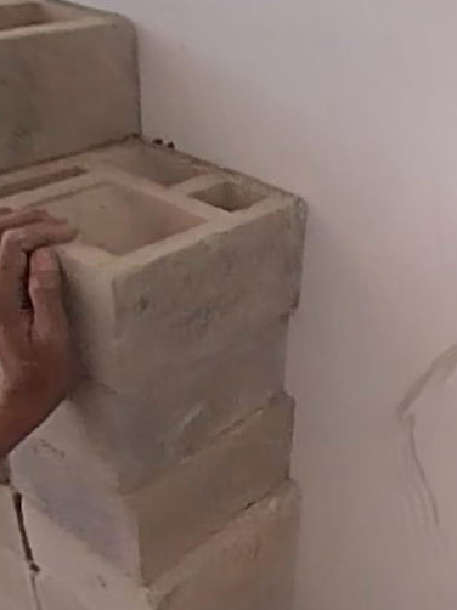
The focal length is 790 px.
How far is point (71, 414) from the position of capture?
643 millimetres

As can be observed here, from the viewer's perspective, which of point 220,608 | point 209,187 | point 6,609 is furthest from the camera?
point 6,609

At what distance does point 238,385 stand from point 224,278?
0.384 ft

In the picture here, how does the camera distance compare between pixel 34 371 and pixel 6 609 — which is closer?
pixel 34 371

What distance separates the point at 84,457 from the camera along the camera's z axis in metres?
0.642

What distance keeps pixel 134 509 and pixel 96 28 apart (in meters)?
0.408

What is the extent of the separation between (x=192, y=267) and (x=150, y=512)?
215 millimetres

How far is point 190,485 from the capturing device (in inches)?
26.51

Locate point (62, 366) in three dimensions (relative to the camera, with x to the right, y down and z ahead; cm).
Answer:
(-11.8, 4.5, 57.4)

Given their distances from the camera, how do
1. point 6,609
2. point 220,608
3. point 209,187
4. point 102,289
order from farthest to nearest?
point 6,609
point 220,608
point 209,187
point 102,289

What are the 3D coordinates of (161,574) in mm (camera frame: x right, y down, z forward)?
(-59, 234, 668)

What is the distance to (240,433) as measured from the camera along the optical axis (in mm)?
705

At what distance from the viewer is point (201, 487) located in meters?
0.685

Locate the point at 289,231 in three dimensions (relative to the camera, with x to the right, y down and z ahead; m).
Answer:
(0.050, -0.058, 0.649)

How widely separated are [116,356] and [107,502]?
0.144m

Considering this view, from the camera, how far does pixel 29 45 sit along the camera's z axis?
0.659 m

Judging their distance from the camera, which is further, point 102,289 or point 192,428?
point 192,428

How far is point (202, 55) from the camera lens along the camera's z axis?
0.702 m

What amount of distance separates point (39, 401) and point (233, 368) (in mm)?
171

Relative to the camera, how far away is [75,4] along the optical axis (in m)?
0.760

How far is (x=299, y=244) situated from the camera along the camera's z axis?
670 millimetres

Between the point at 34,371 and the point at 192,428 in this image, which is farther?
the point at 192,428

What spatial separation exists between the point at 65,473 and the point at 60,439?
36 mm
